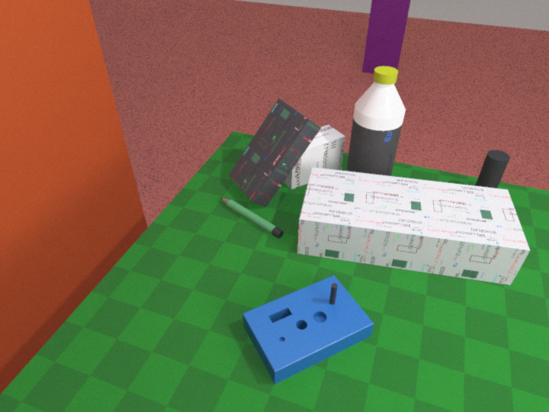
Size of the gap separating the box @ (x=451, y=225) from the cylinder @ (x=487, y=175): 0.05 m
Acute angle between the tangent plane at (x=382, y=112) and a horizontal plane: 58°
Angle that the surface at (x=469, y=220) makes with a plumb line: 90°
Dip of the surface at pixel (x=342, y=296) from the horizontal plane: 0°
